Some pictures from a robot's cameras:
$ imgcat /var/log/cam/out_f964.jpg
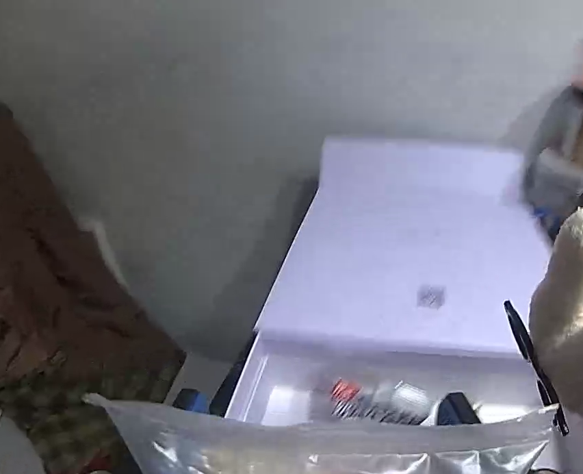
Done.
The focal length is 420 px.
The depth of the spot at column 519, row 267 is 29.8 cm.
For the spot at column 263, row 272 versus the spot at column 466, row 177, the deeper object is the spot at column 263, row 272.
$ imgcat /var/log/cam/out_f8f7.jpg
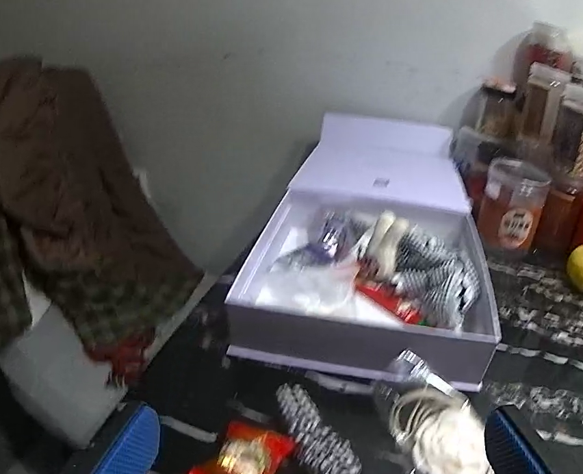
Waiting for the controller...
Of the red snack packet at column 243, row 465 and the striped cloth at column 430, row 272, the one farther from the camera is the striped cloth.
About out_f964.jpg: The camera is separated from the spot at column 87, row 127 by 60.8 cm.
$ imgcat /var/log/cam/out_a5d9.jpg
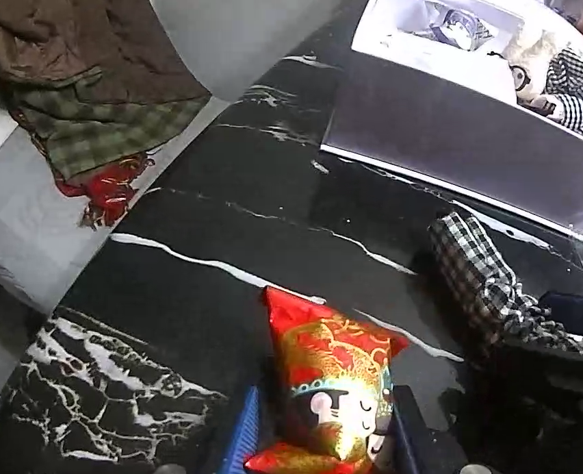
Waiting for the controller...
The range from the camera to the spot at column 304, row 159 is 20.7 cm.
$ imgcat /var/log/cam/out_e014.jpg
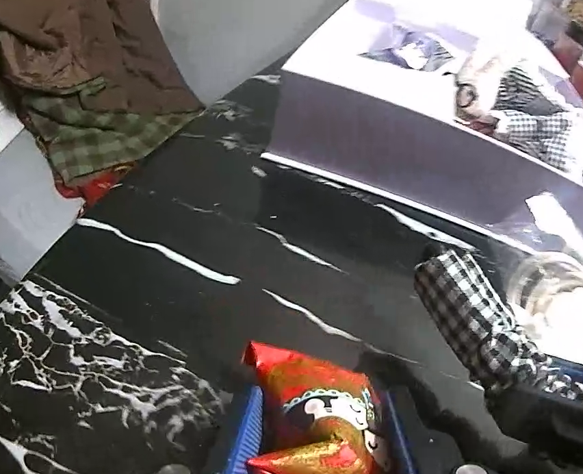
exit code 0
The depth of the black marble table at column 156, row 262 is 18.2 cm.
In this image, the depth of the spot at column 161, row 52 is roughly 74.2 cm.
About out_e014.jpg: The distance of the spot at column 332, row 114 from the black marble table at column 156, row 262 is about 11.5 cm.
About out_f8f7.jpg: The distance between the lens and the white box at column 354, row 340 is 32.1 cm.
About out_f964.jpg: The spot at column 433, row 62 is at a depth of 39.8 cm.
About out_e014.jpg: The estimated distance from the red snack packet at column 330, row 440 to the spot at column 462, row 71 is 29.9 cm.
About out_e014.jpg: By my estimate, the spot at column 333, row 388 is 11.0 cm from the camera.
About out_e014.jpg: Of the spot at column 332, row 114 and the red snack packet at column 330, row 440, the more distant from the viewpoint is the spot at column 332, row 114.
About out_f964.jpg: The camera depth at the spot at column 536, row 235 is 33.5 cm.
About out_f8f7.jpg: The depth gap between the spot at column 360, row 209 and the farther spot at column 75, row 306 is 23.3 cm.
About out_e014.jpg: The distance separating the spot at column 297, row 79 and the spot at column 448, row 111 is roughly 11.1 cm.
